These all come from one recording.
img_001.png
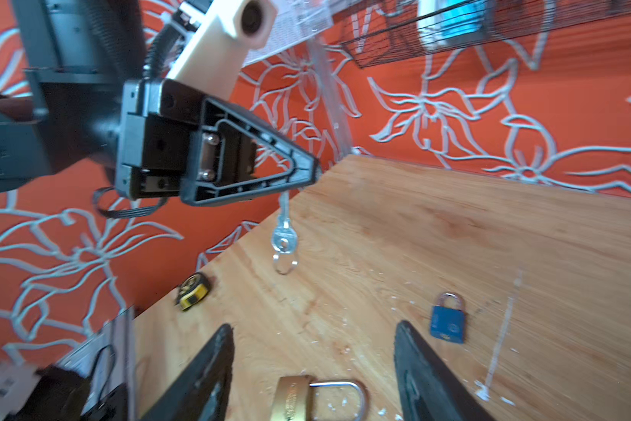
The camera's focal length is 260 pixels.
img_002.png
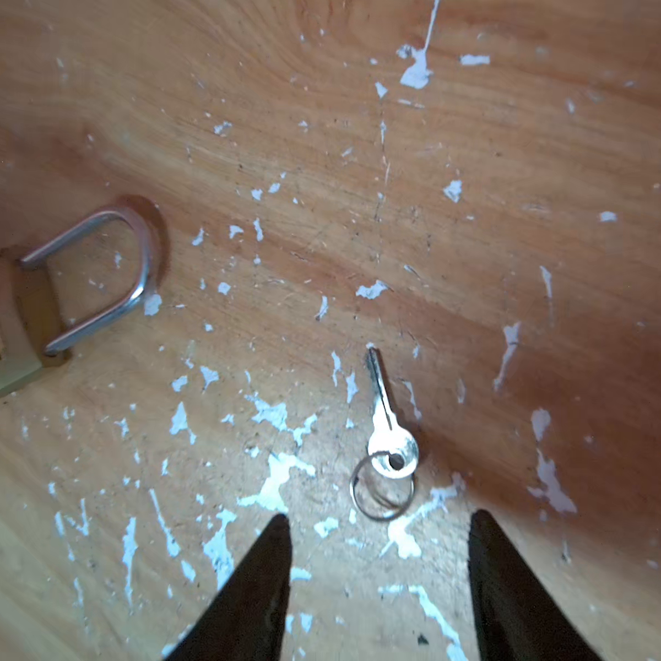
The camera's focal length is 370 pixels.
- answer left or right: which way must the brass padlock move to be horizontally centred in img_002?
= right
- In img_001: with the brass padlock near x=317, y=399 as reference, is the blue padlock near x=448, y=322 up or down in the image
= up
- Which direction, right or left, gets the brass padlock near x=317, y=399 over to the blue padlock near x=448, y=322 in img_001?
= right
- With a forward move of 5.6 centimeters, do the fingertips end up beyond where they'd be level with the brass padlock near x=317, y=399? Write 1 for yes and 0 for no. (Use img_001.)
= 0
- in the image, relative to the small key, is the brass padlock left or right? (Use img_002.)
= left
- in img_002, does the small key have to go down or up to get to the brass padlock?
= up
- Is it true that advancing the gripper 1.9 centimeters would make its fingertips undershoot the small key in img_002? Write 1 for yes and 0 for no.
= 1
